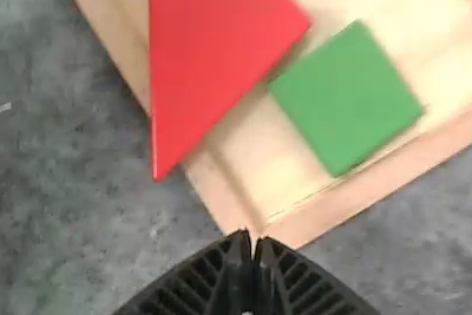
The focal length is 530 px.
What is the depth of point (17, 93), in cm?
17.0
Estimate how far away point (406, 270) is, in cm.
17.8
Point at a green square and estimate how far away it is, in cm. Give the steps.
Pixel: (345, 96)
Edges: (312, 51), (382, 149)
Apparent size = sqrt((382 - 312)^2 + (149 - 51)^2) = 120 px
Actual size: about 3.6 cm
Depth = focal length * actual size / apparent size = 530 * 3.6 / 120 = 15.9 cm
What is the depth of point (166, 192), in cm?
17.3
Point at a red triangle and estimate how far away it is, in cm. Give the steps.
Pixel: (203, 11)
Edges: (148, 30), (309, 26)
Apparent size = sqrt((309 - 148)^2 + (30 - 26)^2) = 161 px
Actual size: about 4.8 cm
Depth = focal length * actual size / apparent size = 530 * 4.8 / 161 = 15.8 cm
